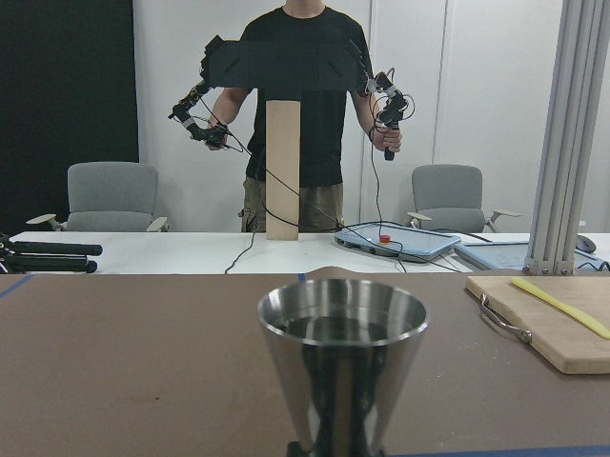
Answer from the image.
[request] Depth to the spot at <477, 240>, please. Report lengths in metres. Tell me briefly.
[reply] Around 1.29 meters.
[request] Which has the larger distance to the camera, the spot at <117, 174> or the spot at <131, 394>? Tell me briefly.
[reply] Looks like the spot at <117, 174>.
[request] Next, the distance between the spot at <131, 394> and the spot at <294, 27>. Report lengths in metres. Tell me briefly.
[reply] Looks like 1.46 meters.
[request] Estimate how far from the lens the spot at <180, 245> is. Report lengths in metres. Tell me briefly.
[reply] Approximately 1.22 meters.
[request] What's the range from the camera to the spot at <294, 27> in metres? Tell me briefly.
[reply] It's 1.56 meters away.
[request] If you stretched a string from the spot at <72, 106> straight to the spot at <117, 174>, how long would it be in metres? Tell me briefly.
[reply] It's about 0.44 meters.
